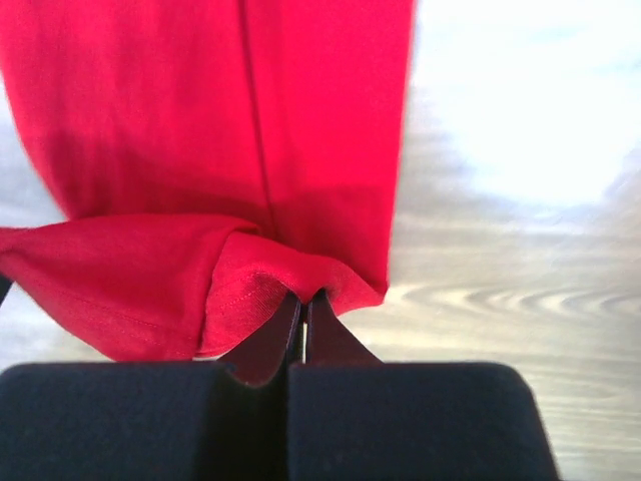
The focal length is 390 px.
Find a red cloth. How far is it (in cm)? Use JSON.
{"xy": [212, 140], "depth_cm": 19.0}
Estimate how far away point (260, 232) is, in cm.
20.3
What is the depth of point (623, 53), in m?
0.148
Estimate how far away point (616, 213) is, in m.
0.183
